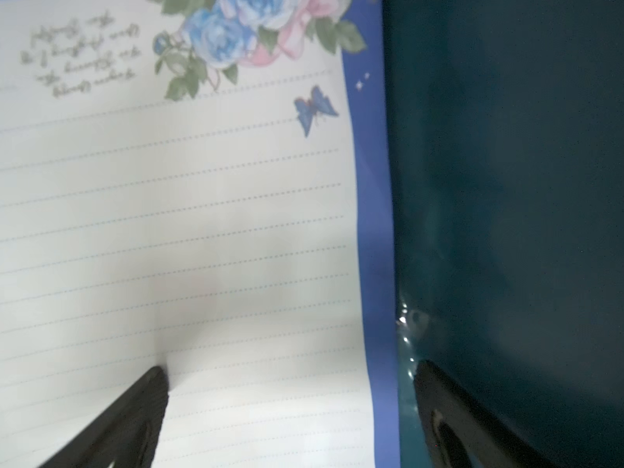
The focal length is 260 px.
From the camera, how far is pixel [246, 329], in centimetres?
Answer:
Approximately 8.7 cm
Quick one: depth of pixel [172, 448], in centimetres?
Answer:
Approximately 9.9 cm
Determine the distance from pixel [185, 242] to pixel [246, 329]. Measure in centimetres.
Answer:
Approximately 3.4 cm
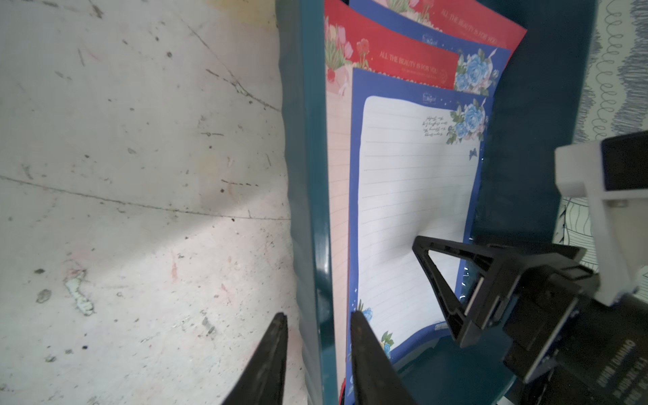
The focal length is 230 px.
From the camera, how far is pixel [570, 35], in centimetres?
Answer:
Approximately 17.6 cm
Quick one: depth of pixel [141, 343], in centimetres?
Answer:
Approximately 12.5 cm
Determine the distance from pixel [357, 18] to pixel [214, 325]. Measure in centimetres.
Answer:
Approximately 20.0 cm
